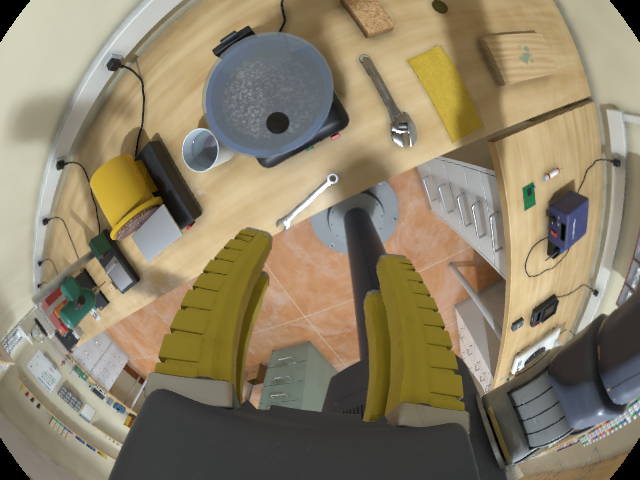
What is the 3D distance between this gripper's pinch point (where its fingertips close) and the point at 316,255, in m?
1.37

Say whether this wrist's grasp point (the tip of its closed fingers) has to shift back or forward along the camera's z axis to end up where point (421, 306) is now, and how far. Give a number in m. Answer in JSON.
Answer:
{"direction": "back", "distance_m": 0.051}

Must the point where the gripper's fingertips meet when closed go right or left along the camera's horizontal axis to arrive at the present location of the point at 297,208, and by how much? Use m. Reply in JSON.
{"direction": "left", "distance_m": 0.048}

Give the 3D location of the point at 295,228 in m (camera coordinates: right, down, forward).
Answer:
(-0.156, -0.073, 1.433)

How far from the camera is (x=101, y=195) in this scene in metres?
0.29

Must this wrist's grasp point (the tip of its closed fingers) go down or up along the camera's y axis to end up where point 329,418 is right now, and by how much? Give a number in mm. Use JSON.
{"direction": "down", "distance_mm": 24}

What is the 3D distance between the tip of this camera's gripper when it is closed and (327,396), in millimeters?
373

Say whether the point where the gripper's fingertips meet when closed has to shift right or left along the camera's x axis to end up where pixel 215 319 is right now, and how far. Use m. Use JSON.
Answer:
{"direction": "left", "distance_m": 0.037}

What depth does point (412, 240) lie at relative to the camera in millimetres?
1430

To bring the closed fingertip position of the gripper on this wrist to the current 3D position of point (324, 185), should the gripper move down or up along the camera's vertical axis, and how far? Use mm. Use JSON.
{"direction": "up", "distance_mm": 132}

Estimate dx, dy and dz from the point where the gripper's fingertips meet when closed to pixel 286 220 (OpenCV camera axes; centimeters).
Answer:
(-7.3, -6.5, 34.0)

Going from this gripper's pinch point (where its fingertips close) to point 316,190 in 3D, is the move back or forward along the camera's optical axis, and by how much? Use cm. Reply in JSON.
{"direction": "forward", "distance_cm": 30.8}

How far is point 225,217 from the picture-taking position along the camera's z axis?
19.44 inches

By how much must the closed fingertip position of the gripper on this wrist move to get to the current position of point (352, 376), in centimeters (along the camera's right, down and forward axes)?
(5.9, 22.9, 21.8)

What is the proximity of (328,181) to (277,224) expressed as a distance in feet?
0.48

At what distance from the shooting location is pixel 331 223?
49.53 inches

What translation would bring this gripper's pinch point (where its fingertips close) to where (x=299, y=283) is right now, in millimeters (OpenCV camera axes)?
(-149, 292, 1472)

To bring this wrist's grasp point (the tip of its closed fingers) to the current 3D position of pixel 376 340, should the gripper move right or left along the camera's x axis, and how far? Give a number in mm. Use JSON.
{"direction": "right", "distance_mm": 30}
